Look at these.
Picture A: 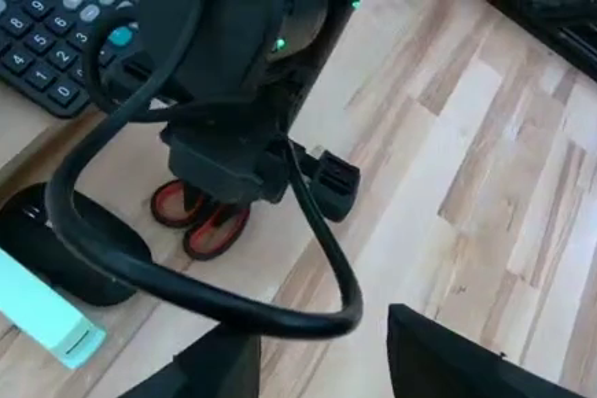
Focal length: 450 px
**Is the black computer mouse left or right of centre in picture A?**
left

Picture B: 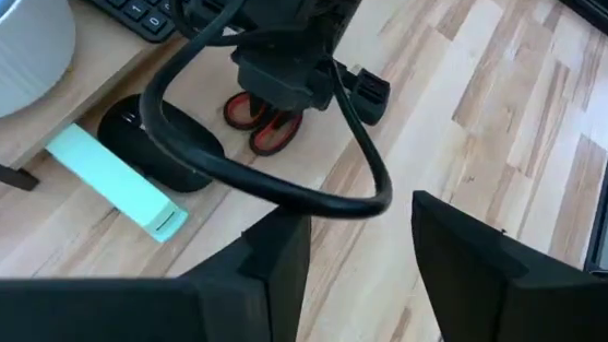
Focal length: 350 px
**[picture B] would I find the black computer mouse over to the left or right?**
left

